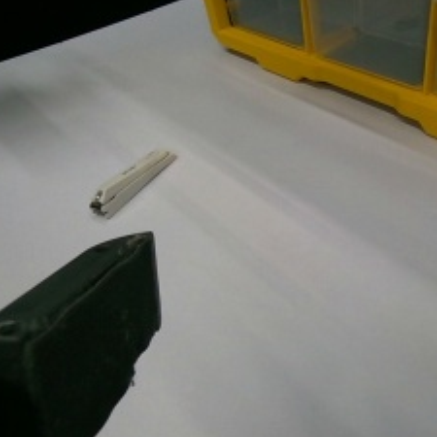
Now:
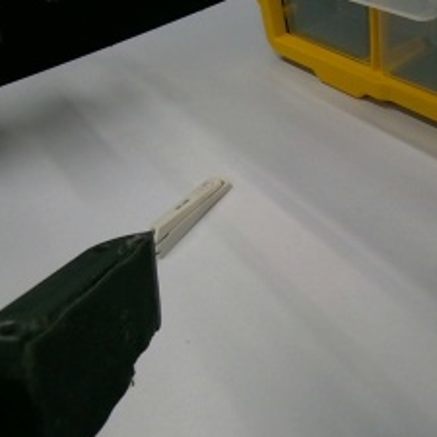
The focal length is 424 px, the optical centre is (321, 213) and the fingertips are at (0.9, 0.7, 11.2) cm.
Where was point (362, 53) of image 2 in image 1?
[298, 41]
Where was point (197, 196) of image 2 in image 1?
[142, 163]
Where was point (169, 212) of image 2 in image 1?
[116, 177]
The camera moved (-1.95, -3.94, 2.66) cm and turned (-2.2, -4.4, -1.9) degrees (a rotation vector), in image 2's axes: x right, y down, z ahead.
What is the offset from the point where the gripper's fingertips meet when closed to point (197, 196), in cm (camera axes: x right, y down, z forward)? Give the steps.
Same point in image 1: (142, 163)
Lens distortion: small
Corrected for the turn = (142, 163) rotated by (2.2, 4.4, 1.9) degrees = (180, 143)
Parallax in y = 143 − 196 = -53 px
Pixels from centre = 143 − 213 = -70 px
Depth = (focal length × move down − pixels from centre × move ahead) ÷ parallax = (424 × (-3.94) − (-70) × 2.66) ÷ (-53) = (-1670.56 − (-186.2)) ÷ (-53) = -1484.36 ÷ (-53) = 28.0 cm
Right of the camera = (x − centre x) × depth ÷ focal length = (197 − 321) × 28.0 ÷ 424 = -8.2 cm
Down from the camera = (y − centre y) × depth ÷ focal length = (196 − 213) × 28.0 ÷ 424 = -1.1 cm
From the fingertips = (right, down, depth) − fingertips = (-8.2, -1.1, 28.0) − (0.9, 0.7, 11.2) = (-9.1, -1.8, 16.8) cm
Would closing now pinch that exact spot? no
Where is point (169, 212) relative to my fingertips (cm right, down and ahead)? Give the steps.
Same point in image 1: (116, 177)
Lens distortion: small
Corrected for the turn = (116, 177) rotated by (2.2, 4.4, 1.9) degrees = (156, 156)
Parallax in y = 156 − 212 = -56 px
Pixels from centre = 156 − 213 = -57 px
Depth = (focal length × move down − pixels from centre × move ahead) ÷ parallax = (424 × (-3.94) − (-57) × 2.66) ÷ (-56) = (-1670.56 − (-151.62)) ÷ (-56) = -1518.94 ÷ (-56) = 27.1 cm
Right of the camera = (x − centre x) × depth ÷ focal length = (169 − 321) × 27.1 ÷ 424 = -9.7 cm
Down from the camera = (y − centre y) × depth ÷ focal length = (212 − 213) × 27.1 ÷ 424 = -0.1 cm
From the fingertips = (right, down, depth) − fingertips = (-9.7, -0.1, 27.1) − (0.9, 0.7, 11.2) = (-10.6, -0.8, 15.9) cm
Would closing now pinch that exact spot? no
